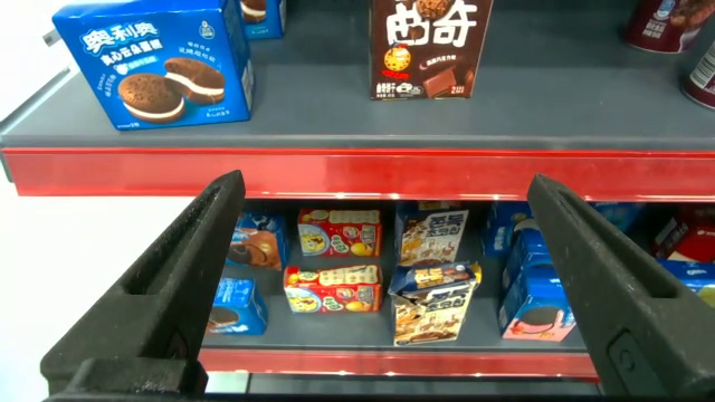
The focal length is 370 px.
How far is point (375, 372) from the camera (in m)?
0.603
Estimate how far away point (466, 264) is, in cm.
54.3
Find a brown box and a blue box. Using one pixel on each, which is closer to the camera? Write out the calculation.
Brown box: pixel (428, 32), depth: about 28.8 cm
Blue box: pixel (239, 312), depth: about 56.0 cm
Compare the depths: 28.8 < 56.0
Closer: brown box
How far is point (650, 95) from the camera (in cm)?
33.4
